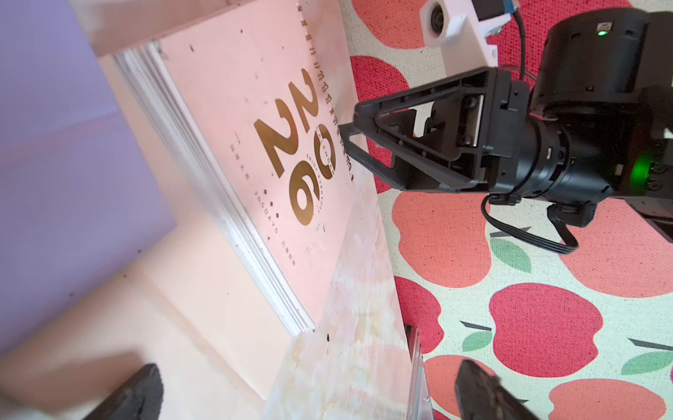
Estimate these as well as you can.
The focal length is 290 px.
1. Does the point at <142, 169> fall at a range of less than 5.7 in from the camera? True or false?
True
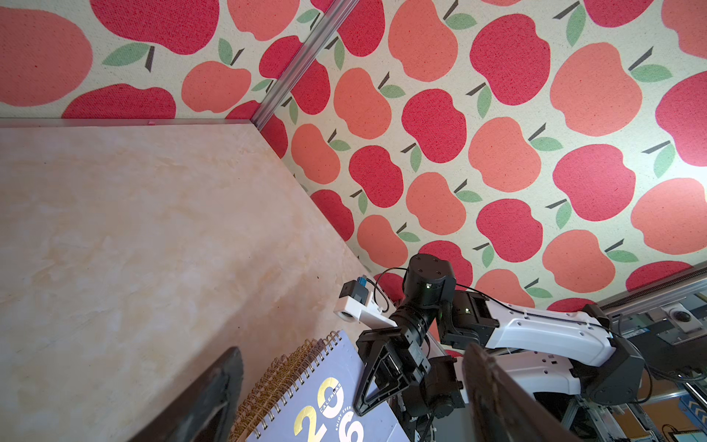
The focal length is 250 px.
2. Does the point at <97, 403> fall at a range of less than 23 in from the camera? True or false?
True
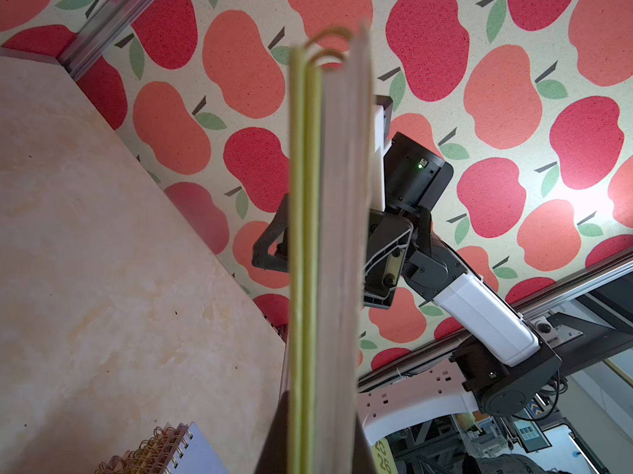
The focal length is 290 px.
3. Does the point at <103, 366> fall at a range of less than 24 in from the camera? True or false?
True
